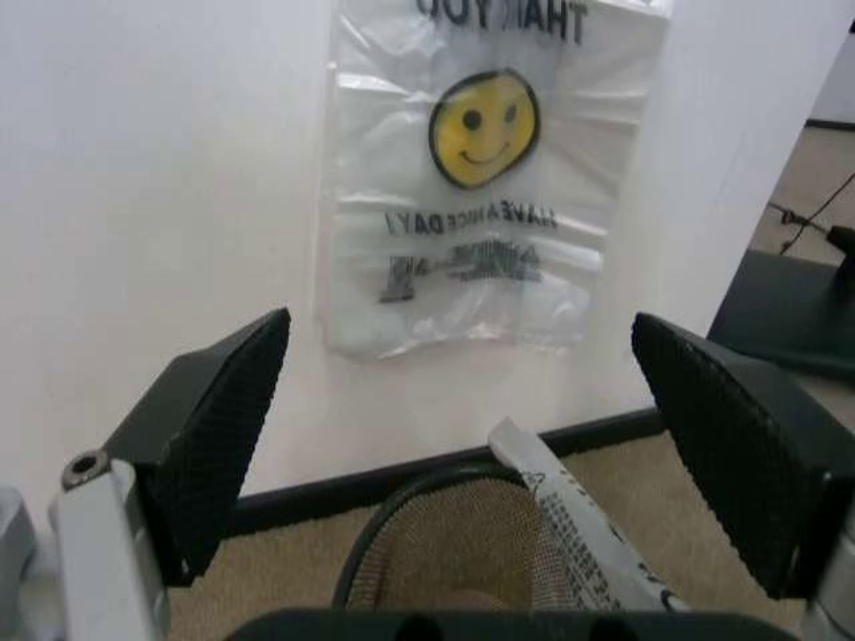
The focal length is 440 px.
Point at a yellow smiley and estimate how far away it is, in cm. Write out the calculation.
Position in the image: (485, 120)
Edge pixels: (458, 85), (509, 167)
Size in the image = sqrt((509 - 458)^2 + (167 - 85)^2) = 97 px
True size ≈ 9.8 cm
Distance = focal length * true size / size in the image = 440 * 9.8 / 97 = 44.5 cm
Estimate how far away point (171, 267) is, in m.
0.40
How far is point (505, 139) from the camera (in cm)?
43.9
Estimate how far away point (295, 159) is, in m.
0.39
